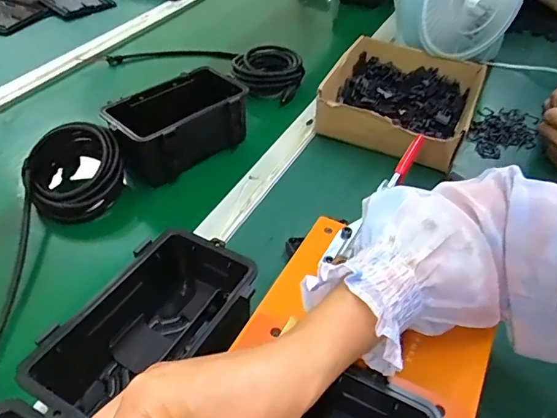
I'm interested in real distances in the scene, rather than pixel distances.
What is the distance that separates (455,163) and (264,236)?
32.4 centimetres

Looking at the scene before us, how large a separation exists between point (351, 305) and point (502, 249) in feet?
0.421

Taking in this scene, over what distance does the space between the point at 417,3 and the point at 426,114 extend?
169 mm

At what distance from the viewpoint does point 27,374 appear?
33.0 centimetres

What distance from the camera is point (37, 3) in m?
0.949

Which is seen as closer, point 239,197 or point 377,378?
point 377,378

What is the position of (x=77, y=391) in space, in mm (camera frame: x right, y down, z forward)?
(-186, 168, 440)

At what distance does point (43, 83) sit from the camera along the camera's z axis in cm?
78.8

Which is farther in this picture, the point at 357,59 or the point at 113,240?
the point at 357,59

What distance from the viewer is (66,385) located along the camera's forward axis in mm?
440

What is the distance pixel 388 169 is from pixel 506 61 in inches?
15.14

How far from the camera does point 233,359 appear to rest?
242 mm

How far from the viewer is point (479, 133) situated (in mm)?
678

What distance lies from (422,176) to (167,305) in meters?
0.383

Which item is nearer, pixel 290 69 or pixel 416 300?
pixel 416 300

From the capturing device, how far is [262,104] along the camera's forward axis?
0.726m

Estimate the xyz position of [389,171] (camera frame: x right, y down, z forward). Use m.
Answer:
(0.151, -0.051, 0.623)

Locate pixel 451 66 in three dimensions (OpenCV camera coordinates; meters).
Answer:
(0.275, -0.225, 0.717)

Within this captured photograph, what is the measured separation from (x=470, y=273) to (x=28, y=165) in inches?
19.93

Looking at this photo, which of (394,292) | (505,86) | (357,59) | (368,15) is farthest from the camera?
(368,15)

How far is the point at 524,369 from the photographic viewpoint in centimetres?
39.4

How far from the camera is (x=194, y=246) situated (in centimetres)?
42.8

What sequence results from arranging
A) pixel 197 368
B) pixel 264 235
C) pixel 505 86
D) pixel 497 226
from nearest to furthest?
1. pixel 197 368
2. pixel 497 226
3. pixel 264 235
4. pixel 505 86
